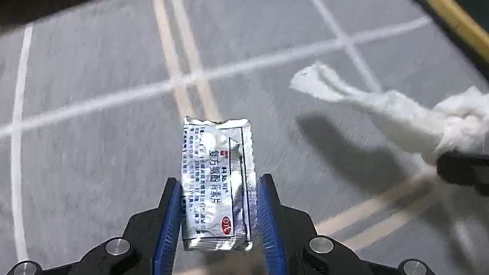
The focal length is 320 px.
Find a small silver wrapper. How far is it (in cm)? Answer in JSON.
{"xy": [216, 151], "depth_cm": 12.7}
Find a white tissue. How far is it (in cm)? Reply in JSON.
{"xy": [472, 121], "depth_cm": 11.7}
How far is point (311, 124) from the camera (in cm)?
18.9
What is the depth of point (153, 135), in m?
0.183
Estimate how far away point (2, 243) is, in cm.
13.9
